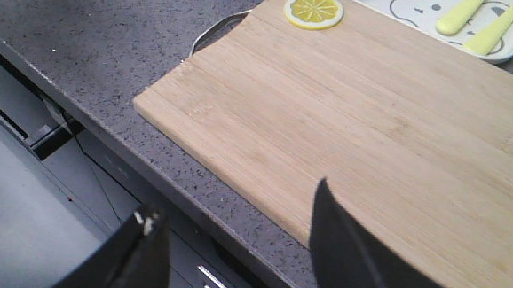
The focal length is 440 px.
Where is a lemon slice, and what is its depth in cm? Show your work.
Pixel: (311, 10)
Edges: (284, 10), (343, 10)
Span in pixels = 343 − 284 = 59 px
Physical span ≈ 5.8 cm
Distance = focal length × physical span ÷ span in pixels = 440 × 5.8 ÷ 59 = 43.3 cm
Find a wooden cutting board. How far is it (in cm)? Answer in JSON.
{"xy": [366, 105], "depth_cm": 36.5}
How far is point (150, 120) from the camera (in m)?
0.373
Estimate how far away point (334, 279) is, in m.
0.087
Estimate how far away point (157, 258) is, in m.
0.094
